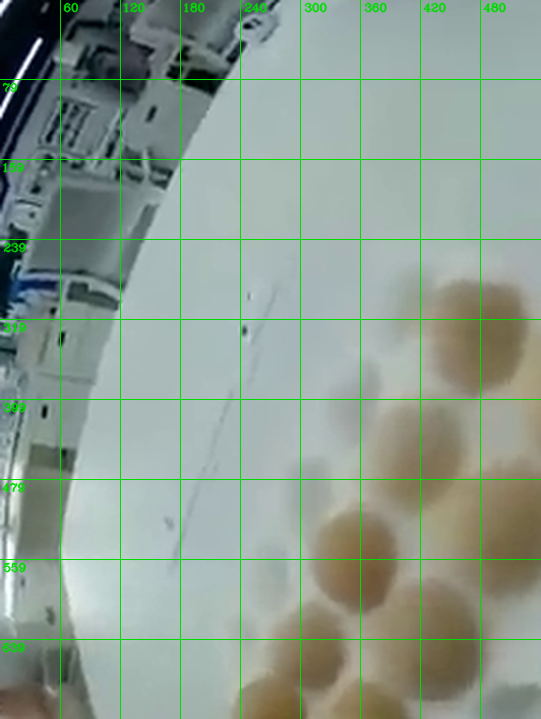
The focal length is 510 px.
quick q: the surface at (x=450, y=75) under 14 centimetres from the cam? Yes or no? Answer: No
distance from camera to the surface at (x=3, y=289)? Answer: Approx. 531.7 centimetres
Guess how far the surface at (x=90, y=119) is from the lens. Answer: Approx. 642.5 centimetres
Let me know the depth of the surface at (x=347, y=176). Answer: Approx. 36.5 centimetres
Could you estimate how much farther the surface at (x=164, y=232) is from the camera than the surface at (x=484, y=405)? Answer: Approx. 64.0 centimetres
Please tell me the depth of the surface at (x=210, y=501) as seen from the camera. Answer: Approx. 40.6 centimetres
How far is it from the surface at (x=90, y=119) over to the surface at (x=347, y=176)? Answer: Approx. 748.7 centimetres
